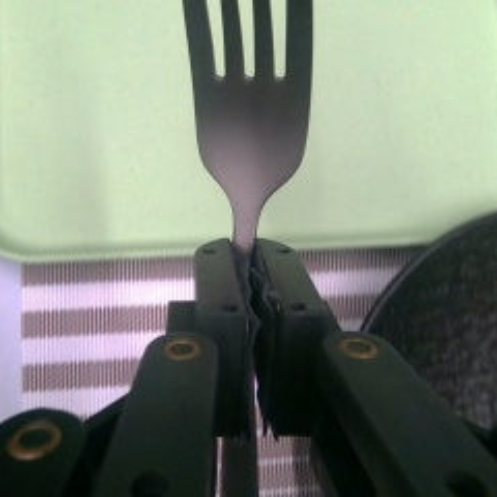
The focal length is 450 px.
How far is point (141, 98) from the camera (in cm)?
20.8
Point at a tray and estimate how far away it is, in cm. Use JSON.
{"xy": [85, 185], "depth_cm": 20.1}
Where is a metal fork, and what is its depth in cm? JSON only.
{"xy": [249, 108], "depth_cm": 10.4}
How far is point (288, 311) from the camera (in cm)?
7.7
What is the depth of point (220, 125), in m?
0.10
